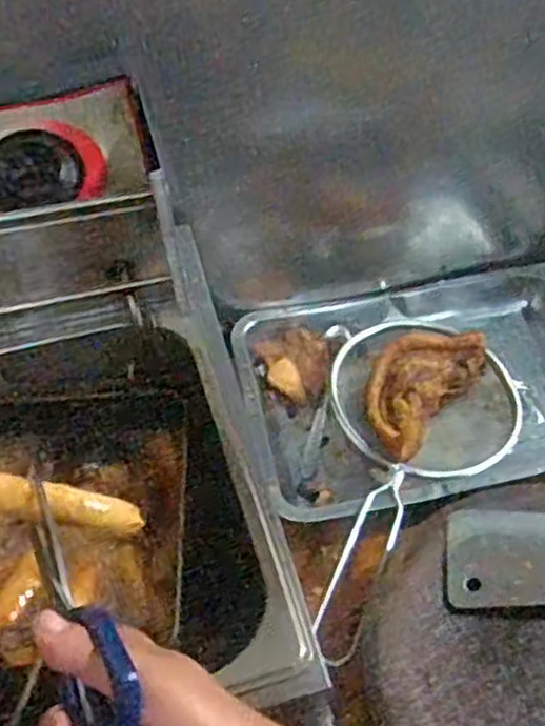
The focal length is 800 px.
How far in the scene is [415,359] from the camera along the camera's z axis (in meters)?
0.711

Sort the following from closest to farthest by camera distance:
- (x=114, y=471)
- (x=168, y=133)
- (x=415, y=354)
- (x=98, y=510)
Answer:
(x=98, y=510), (x=114, y=471), (x=415, y=354), (x=168, y=133)

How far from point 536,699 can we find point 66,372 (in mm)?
412

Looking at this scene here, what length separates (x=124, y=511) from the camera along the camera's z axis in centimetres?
46.5

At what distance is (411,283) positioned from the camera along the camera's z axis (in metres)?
0.856

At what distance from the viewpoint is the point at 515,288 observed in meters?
0.843

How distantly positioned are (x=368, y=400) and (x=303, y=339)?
135mm

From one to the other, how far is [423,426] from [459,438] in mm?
38

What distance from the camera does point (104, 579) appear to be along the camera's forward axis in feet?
1.798

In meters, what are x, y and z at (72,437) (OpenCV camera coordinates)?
(-0.149, 0.057, 0.620)

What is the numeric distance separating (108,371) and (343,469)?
0.225m

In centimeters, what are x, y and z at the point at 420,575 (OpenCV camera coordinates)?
(10.8, 15.5, 57.1)

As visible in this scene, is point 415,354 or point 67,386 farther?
point 415,354

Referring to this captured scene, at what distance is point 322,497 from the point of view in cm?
68.8

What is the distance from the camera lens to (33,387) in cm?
62.7

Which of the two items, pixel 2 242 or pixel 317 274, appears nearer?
pixel 2 242

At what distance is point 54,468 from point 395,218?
43.4 cm

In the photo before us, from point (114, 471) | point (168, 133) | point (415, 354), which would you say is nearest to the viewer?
point (114, 471)

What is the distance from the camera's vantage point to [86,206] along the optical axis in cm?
60.7

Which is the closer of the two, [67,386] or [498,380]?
[67,386]

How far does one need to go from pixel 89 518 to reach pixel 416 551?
0.249m

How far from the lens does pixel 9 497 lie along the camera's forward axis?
1.441 feet

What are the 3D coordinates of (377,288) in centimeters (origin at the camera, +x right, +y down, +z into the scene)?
(11.1, -7.8, 85.1)
